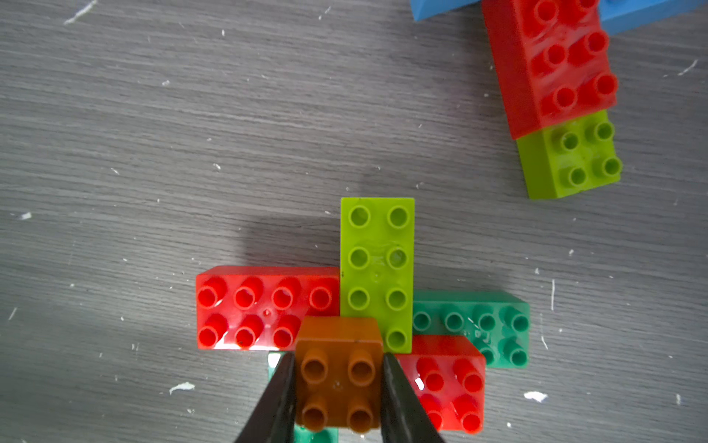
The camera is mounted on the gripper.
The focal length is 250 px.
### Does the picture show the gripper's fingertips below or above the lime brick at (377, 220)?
below

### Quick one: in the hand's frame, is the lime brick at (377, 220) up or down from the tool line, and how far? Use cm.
up 4.4 cm

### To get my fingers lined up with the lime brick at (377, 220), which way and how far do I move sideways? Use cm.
right 1.4 cm

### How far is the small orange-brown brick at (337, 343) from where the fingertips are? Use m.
0.016 m

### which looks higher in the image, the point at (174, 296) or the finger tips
the point at (174, 296)

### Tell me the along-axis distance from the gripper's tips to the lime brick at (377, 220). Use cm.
2.8 cm

